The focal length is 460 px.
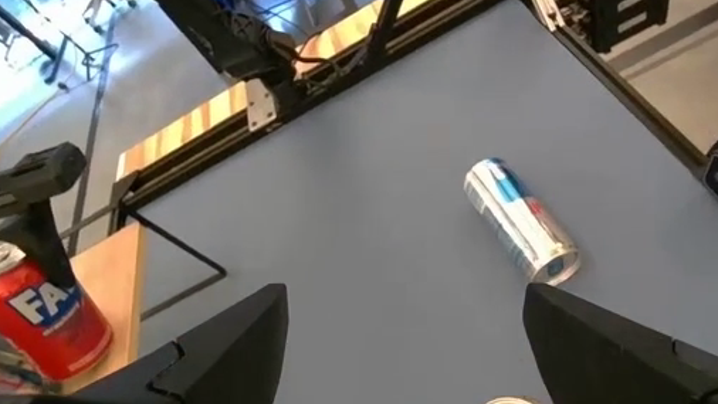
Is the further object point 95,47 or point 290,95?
point 95,47

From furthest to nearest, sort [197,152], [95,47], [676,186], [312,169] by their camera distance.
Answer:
[95,47] > [197,152] > [312,169] > [676,186]

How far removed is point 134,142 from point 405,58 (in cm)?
271.0

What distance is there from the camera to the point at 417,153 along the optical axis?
595 millimetres

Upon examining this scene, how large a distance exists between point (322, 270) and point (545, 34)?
42.2 centimetres

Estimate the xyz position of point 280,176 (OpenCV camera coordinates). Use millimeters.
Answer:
(-118, -38, 695)

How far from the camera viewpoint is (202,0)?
22.38 inches

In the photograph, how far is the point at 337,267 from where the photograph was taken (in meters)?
0.551

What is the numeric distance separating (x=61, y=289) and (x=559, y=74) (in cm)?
56.8

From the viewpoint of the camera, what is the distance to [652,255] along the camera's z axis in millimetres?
399

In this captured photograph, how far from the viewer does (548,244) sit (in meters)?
0.398

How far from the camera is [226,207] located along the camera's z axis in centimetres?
71.4

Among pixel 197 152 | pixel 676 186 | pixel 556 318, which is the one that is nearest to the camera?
pixel 556 318

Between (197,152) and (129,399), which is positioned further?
(197,152)

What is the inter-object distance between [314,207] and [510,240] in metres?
0.283

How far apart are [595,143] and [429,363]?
0.948ft

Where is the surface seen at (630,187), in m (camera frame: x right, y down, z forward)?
(0.264, -0.014, 0.441)

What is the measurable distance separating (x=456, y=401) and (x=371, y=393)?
8.6cm

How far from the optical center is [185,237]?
2.364 ft

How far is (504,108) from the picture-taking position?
572 mm

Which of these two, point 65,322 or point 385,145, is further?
point 385,145

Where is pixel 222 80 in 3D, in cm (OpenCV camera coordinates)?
(-84.5, -75.1, 287.4)

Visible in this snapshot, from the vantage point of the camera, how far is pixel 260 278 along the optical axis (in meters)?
0.598
